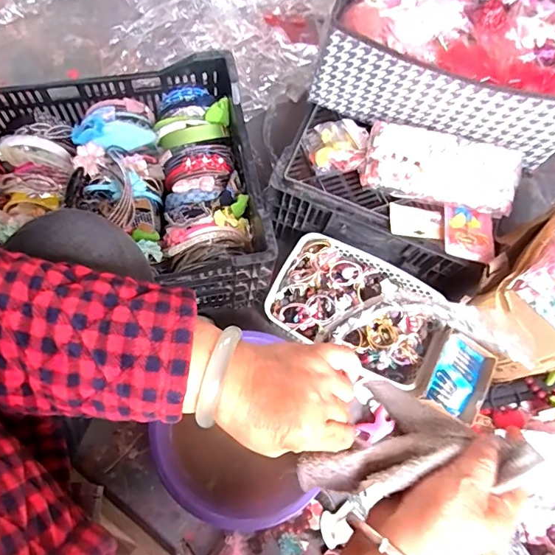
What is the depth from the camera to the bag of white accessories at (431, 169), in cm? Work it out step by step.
Edges: (366, 153), (517, 187)
Real span across the view ≈ 24.5 cm
Span in pixels = √((517 − 366)² + (187 − 153)²) = 155 px
Focal length ≈ 430 px
Depth = focal length × real span / span in pixels = 430 × 24.5 / 155 = 68.0 cm
